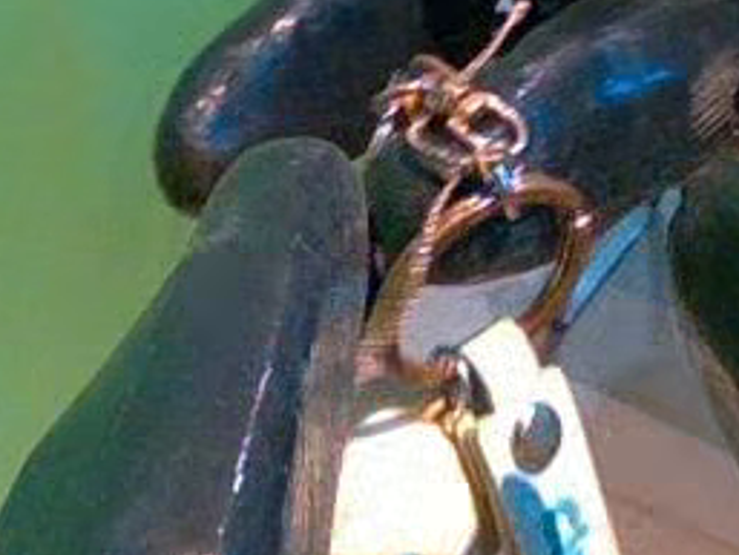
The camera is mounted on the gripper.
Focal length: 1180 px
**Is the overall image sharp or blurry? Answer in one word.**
Blurry

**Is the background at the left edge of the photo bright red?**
No, the background at the left edge is green.

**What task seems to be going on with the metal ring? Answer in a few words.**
Gripping or handling a metal ring

**Who's closer to the camera, point (271, 64) or point (406, 142)?**
Point (406, 142)

